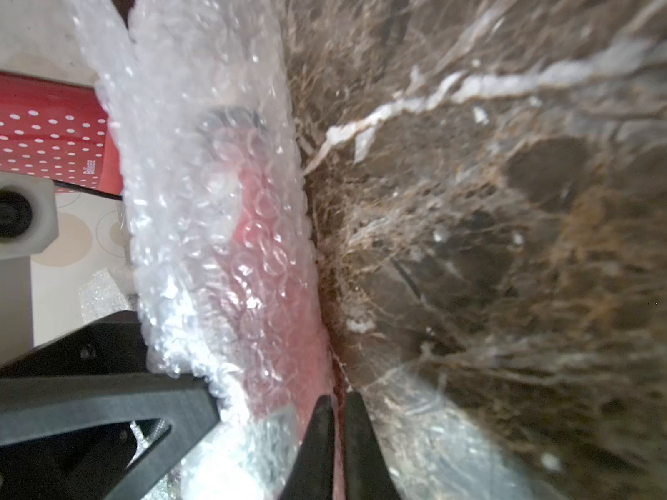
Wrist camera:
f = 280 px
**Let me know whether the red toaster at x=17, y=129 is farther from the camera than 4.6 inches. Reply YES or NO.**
YES.

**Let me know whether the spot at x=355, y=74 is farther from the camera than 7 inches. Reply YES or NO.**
NO.

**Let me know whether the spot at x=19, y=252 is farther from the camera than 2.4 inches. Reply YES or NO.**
YES.

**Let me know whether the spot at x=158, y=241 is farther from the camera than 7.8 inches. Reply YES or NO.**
NO.

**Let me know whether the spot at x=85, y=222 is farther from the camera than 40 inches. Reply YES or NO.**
NO.

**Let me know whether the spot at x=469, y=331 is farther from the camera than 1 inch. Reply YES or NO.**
YES.

